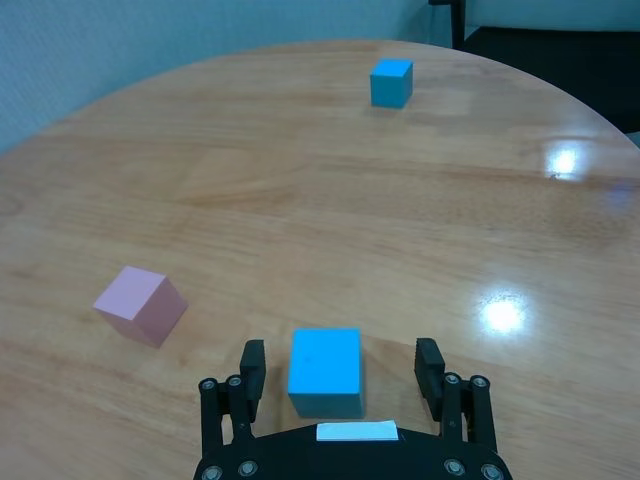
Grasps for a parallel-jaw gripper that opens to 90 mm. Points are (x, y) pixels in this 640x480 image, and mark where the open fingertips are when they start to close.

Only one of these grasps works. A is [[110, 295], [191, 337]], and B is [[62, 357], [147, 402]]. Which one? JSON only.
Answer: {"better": "A", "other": "misses"}

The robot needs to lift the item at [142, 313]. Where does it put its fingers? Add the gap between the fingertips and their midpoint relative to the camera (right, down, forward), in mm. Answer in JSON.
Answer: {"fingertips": [[145, 361], [172, 274]], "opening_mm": 59, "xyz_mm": [-90, 41, 228]}

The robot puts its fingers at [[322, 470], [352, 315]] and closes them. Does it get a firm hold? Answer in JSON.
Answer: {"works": true}

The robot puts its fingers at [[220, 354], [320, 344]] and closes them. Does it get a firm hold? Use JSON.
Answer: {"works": false, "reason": "finger_hits_object"}

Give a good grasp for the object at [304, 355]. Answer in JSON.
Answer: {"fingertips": [[278, 384], [389, 381]]}

